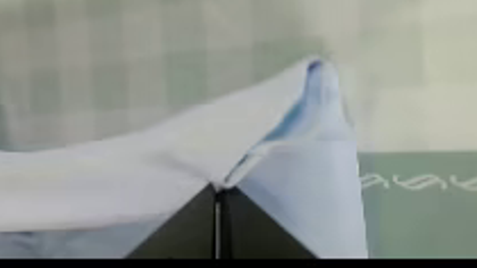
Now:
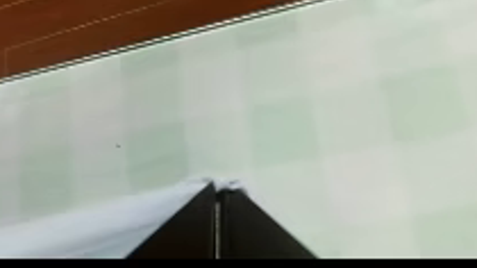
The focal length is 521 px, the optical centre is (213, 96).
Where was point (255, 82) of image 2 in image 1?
out of view
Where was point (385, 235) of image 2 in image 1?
out of view
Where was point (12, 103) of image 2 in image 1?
out of view
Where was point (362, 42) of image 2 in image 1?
out of view
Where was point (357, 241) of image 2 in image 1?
out of view
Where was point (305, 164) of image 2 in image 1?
out of view
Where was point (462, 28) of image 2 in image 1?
out of view
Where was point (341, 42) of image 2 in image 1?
out of view
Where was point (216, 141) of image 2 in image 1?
out of view
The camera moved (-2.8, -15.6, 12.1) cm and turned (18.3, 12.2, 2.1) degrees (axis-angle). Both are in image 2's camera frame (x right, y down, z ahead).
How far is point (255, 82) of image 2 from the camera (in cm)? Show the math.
Same point in image 1: out of view, so can't triangulate
Estimated depth: about 31.1 cm
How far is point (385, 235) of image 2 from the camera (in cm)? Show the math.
Same point in image 1: out of view, so can't triangulate
Estimated depth: about 26.7 cm
